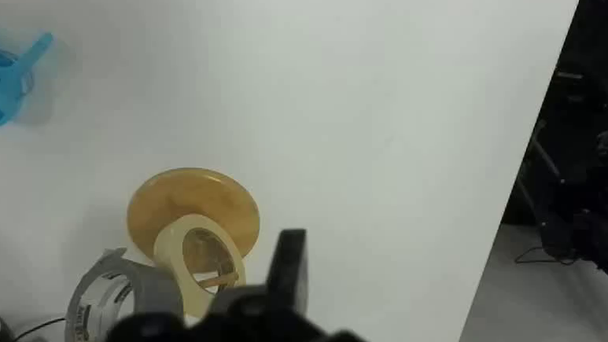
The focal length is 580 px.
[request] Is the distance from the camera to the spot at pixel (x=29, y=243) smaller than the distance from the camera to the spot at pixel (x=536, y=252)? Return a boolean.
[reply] True
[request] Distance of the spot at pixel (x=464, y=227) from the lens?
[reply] Around 76.4 cm.
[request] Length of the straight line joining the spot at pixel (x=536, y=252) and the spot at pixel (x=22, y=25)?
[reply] Around 120.0 cm.
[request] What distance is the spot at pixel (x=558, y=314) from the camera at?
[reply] Around 120.1 cm.
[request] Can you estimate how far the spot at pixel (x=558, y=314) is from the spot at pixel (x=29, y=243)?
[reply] Around 101.8 cm.
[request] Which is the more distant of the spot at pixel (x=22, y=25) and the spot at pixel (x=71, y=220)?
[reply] The spot at pixel (x=71, y=220).
